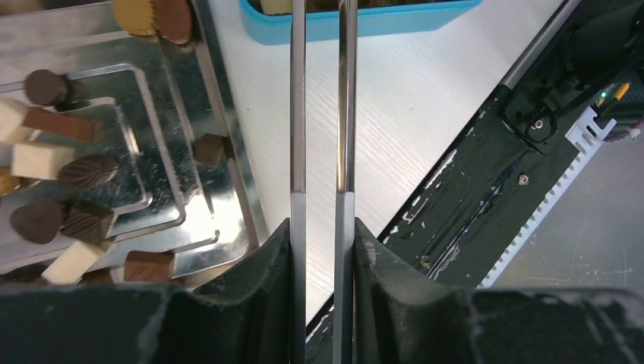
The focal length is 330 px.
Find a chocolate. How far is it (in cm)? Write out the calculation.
Pixel: (90, 171)
Edges: (82, 157), (93, 186)
Size in the image = sqrt((93 - 82)^2 + (186 - 157)^2) = 31 px
True size: about 2.3 cm
Depth = focal length * true size / size in the image = 330 * 2.3 / 31 = 24.5 cm
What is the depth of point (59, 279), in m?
0.244
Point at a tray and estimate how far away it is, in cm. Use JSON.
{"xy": [146, 90], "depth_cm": 25.3}
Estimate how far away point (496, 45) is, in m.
0.302
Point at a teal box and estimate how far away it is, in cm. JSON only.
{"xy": [396, 19], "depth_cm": 24.2}
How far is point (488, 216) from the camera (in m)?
0.324
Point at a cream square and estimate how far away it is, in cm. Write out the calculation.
Pixel: (41, 158)
Edges: (40, 179), (44, 143)
Size in the image = sqrt((44 - 40)^2 + (179 - 143)^2) = 36 px
True size: about 2.6 cm
Depth = focal length * true size / size in the image = 330 * 2.6 / 36 = 23.8 cm
